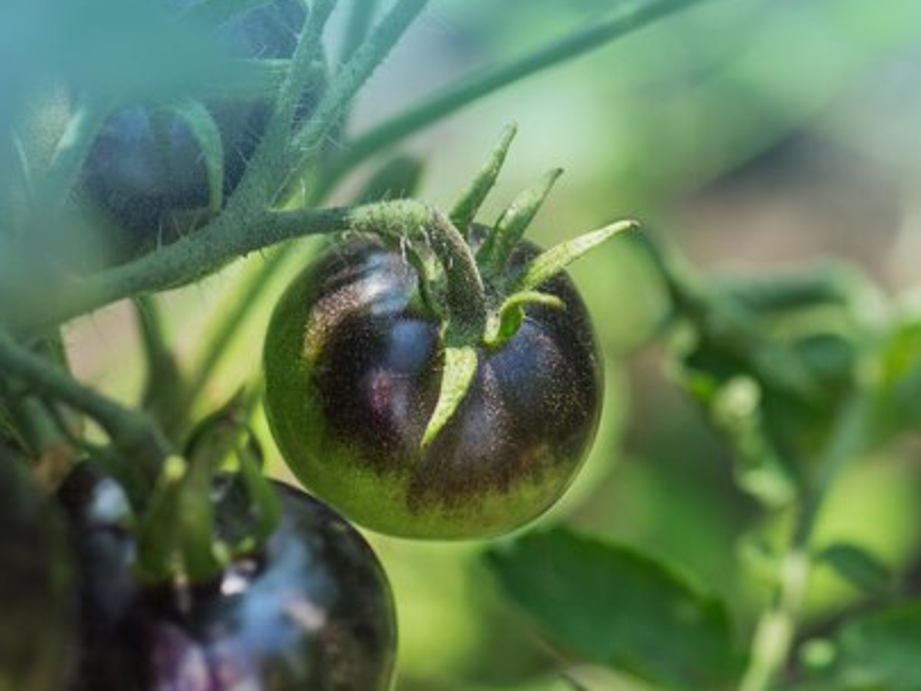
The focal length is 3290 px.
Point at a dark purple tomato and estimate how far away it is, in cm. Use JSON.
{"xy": [394, 394], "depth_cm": 41.8}
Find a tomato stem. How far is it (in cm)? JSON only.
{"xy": [794, 585], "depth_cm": 53.1}
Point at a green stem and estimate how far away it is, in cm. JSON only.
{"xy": [610, 32], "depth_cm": 48.7}
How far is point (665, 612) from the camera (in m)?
0.528
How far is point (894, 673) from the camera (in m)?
0.508
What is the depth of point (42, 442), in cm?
40.9
